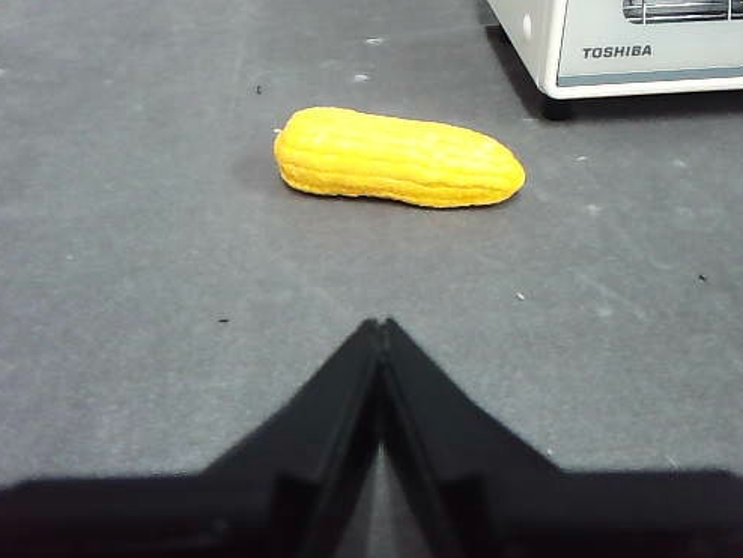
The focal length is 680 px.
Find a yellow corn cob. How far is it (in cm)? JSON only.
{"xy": [331, 151], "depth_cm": 35.5}
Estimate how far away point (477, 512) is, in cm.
5.4
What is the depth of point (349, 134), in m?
0.36
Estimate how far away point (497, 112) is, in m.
0.46
